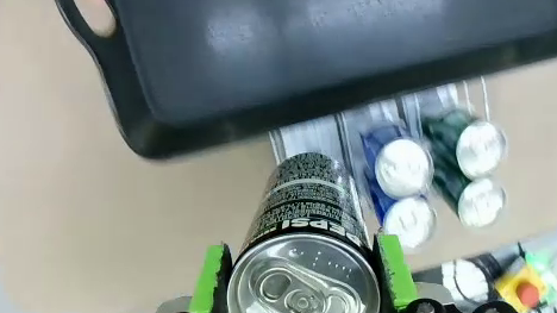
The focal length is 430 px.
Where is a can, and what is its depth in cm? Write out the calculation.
Location: (401, 164)
Edges: (368, 166), (428, 153)
Apparent span = sqrt((428 - 368)^2 + (166 - 153)^2) = 61 px
True span ≈ 5.5 cm
Distance = focal length * true span / apparent span = 430 * 5.5 / 61 = 38.8 cm
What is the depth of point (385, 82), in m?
0.316
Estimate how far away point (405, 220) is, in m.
0.376
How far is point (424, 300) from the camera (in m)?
0.105
